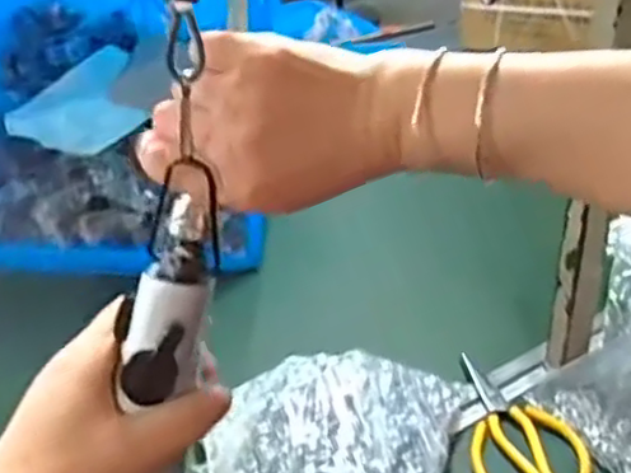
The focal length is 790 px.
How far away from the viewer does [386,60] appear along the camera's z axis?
0.349 metres

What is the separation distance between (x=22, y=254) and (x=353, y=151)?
0.723 m

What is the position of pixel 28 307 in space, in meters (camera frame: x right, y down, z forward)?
(-0.423, 0.101, 1.283)

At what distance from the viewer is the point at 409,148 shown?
0.344 metres

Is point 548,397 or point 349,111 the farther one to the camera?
point 548,397

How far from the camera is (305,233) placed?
38.74 inches

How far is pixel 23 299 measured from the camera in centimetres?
128.1

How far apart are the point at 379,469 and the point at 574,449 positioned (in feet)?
0.629

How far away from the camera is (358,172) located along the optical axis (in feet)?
1.147

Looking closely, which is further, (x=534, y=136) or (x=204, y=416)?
(x=204, y=416)

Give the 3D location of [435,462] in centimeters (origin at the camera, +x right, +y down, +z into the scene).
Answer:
(10.4, 19.0, 68.6)

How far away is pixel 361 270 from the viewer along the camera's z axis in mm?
979

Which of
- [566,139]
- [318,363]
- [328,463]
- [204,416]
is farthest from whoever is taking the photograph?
[318,363]

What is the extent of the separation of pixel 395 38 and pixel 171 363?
1413mm

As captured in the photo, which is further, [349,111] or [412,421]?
[412,421]

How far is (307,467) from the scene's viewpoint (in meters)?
0.672

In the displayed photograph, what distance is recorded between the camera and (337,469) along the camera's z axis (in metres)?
0.671

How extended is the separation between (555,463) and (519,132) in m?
0.485

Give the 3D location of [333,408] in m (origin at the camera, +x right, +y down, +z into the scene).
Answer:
(0.019, 0.146, 0.703)

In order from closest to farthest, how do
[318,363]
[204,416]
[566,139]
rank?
[566,139]
[204,416]
[318,363]

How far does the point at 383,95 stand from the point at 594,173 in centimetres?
9.8

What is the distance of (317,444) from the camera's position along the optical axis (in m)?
0.684

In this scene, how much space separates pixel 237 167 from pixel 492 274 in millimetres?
629
